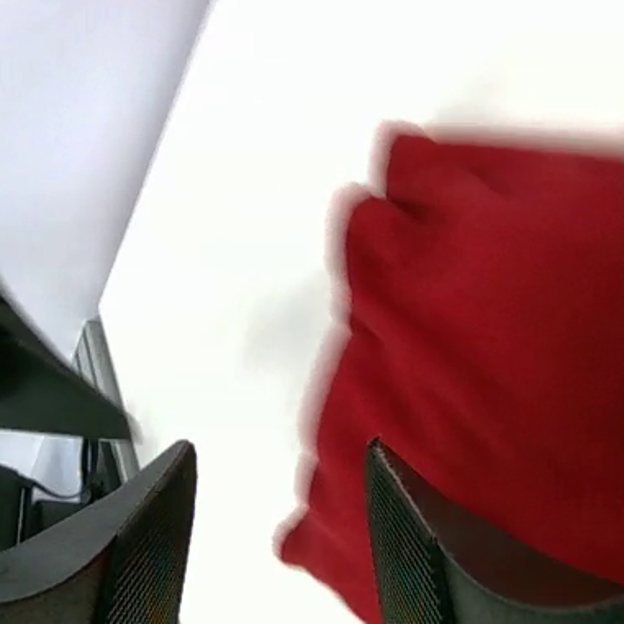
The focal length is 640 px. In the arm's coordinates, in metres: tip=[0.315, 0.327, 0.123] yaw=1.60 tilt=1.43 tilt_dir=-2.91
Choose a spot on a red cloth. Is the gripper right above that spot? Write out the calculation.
Red cloth: at (577, 341)
Spot straight below the gripper: (533, 503)
Gap right in the image ≈ 0.028 m
Gap up in the image ≈ 0.043 m
Image right, in the arm's axes = (cos(yaw), sin(yaw)) = (cos(1.60), sin(1.60)) = (-0.029, 1.000)
Image up, in the arm's axes = (-sin(yaw), cos(yaw)) = (-1.000, -0.029)
Move = gap right × image right + gap up × image up = 0.028 × (-0.029, 1.000) + 0.043 × (-1.000, -0.029) = (-0.044, 0.027) m
New position = tip + move = (0.315, 0.327) + (-0.044, 0.027) = (0.271, 0.354) m
Length of the move = √((-0.044)² + 0.027²) = 0.052 m
Lined up (within 0.02 m)? 0.052 ≥ 0.02, so no
